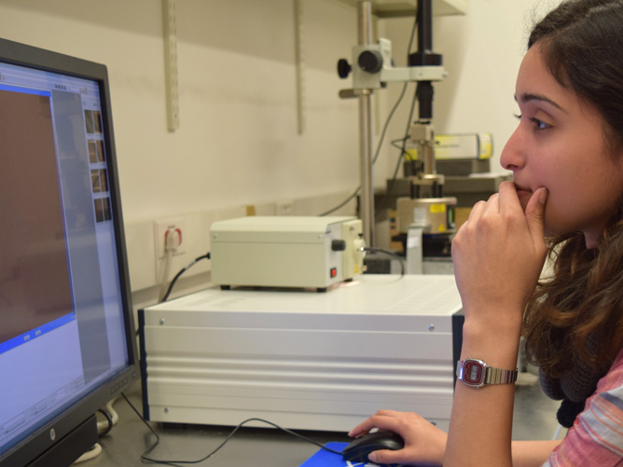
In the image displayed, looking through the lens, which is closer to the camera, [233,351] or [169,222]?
[233,351]

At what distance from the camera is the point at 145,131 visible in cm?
161

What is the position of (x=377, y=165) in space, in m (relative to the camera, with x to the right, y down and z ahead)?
(0.25, -0.26, 2.95)

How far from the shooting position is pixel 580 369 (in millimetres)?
877

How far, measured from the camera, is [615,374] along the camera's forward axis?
0.67m

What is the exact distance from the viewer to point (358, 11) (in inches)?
87.9

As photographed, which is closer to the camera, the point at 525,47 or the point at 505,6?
the point at 525,47

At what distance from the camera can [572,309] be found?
0.86 metres

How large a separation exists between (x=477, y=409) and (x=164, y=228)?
97 cm

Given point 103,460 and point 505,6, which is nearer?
point 103,460

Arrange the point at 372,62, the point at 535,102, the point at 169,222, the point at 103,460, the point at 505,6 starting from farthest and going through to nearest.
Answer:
the point at 505,6 > the point at 372,62 > the point at 169,222 > the point at 103,460 > the point at 535,102

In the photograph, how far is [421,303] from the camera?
118cm

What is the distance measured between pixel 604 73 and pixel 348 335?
1.78 ft

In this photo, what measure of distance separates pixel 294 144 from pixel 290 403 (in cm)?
124

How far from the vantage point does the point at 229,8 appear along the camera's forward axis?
1.94 m

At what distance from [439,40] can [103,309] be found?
7.26 ft

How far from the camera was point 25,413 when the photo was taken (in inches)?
31.8

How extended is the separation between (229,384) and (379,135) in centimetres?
190

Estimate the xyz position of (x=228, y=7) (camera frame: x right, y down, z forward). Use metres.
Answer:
(-0.20, -0.55, 1.93)

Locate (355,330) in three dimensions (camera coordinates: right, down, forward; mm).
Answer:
(64, 140, 1117)

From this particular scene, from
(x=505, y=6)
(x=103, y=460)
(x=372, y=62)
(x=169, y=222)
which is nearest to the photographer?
(x=103, y=460)

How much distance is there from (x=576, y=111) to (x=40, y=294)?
58 centimetres

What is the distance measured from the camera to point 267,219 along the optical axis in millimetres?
1490
